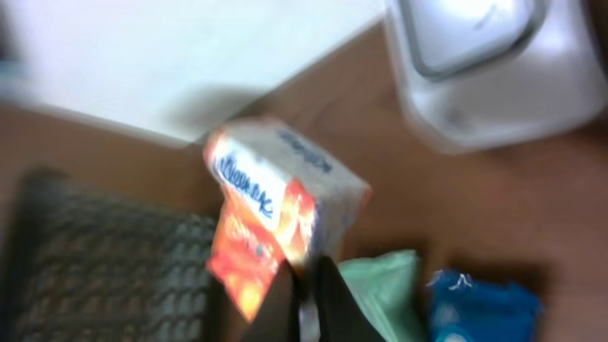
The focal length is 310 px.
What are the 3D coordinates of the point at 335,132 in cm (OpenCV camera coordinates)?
(4.1, -4.4, 36.3)

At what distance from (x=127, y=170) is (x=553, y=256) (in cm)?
90.1

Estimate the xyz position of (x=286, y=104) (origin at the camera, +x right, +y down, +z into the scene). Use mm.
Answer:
(-23, -102, 485)

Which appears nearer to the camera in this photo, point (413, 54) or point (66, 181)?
point (413, 54)

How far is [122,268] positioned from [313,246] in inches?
15.61

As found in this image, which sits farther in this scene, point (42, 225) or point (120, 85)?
point (120, 85)

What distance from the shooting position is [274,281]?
0.078 metres

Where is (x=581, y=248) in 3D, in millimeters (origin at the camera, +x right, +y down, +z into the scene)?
(150, 42, 163)

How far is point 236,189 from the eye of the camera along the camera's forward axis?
0.327 ft

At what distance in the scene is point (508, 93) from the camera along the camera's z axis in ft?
0.556

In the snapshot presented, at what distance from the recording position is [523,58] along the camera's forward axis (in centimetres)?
15.3

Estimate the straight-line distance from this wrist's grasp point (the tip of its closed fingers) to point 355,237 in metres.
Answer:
0.213

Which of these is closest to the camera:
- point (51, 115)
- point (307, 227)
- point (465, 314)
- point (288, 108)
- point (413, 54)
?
point (307, 227)

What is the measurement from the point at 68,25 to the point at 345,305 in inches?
21.46

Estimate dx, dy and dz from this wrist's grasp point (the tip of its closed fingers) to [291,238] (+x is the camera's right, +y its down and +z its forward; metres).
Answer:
(-0.003, -0.016, -0.009)

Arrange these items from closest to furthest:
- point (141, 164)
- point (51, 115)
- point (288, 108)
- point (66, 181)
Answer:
point (66, 181), point (288, 108), point (51, 115), point (141, 164)

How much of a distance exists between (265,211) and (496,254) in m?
0.176

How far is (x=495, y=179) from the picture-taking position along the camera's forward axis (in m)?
0.206

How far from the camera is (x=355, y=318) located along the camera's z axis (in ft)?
0.200

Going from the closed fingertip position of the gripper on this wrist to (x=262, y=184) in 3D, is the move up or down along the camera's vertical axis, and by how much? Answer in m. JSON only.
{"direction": "up", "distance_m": 0.030}

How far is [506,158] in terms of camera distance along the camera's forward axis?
8.02 inches

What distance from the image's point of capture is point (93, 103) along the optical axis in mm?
693

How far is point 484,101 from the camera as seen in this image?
17.9 centimetres

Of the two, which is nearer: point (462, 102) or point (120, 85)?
point (462, 102)

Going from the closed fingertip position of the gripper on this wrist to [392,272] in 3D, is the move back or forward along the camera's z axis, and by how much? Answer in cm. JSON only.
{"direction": "forward", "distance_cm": 12.4}

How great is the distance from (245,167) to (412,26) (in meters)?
0.165

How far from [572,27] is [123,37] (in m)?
0.504
